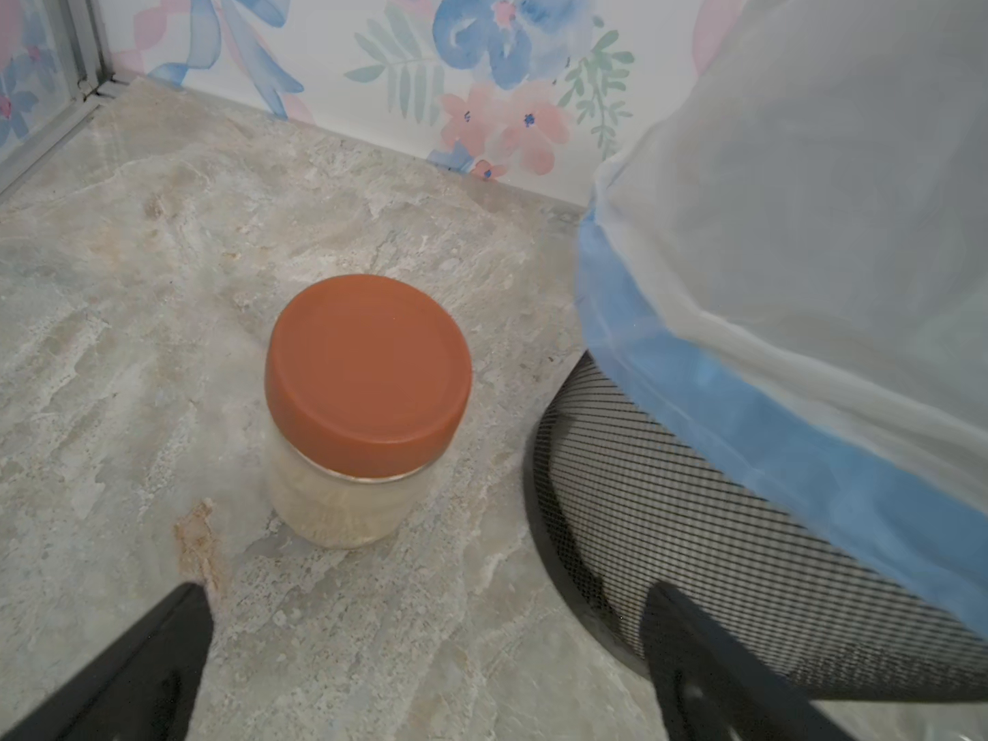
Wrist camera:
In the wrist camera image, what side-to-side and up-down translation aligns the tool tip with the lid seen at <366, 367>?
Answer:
left: 2.3 centimetres and up: 0.1 centimetres
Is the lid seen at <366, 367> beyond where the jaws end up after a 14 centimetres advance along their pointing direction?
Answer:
no
